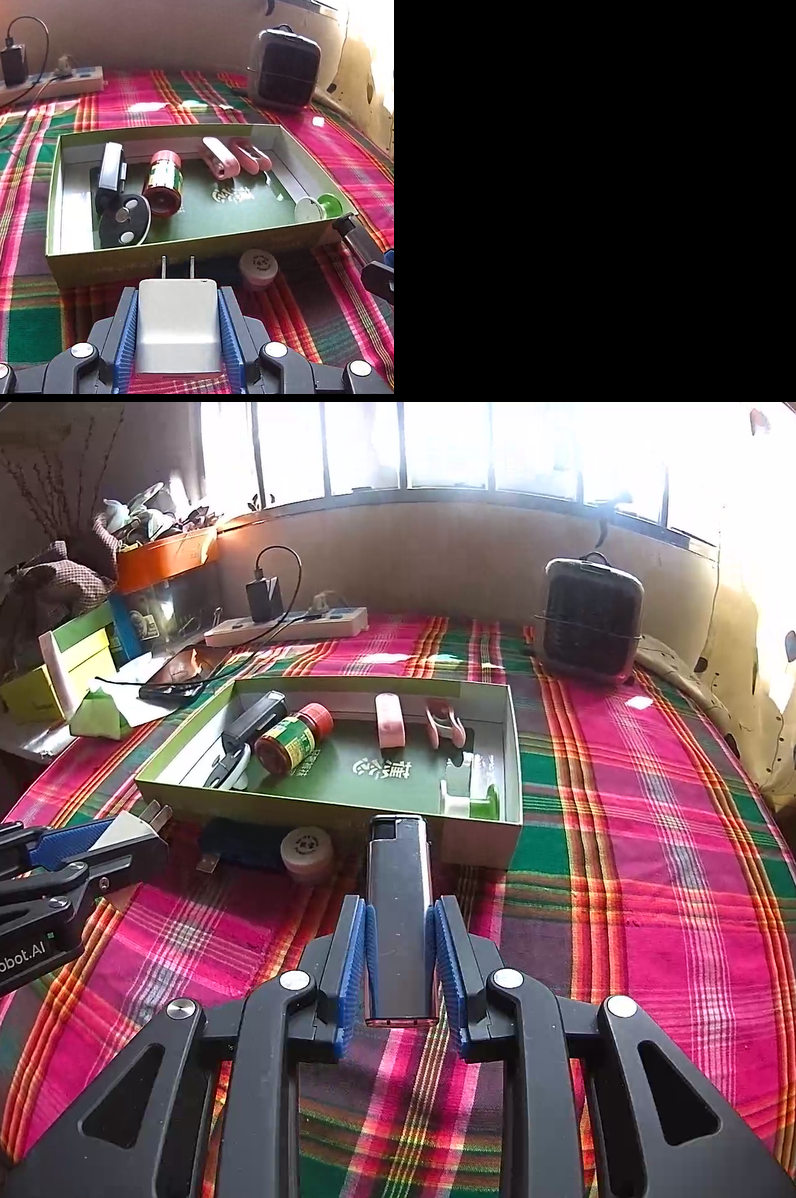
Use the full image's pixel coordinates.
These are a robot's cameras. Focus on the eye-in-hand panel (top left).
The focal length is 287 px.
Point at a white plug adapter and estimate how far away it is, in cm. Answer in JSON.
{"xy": [177, 327], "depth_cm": 10.1}
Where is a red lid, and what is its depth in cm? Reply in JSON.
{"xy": [166, 157], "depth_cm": 23.8}
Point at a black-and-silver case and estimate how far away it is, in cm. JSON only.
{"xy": [109, 170], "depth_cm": 22.5}
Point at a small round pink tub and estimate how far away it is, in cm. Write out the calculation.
Location: (259, 268)
Endpoints: (240, 258), (274, 278)
Size in the image = sqrt((274 - 240)**2 + (278 - 258)**2) = 39 px
True size ~ 2.7 cm
Distance = focal length * true size / size in the image = 287 * 2.7 / 39 = 19.9 cm
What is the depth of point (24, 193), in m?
0.239
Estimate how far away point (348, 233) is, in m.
0.155
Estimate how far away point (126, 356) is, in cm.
8.2
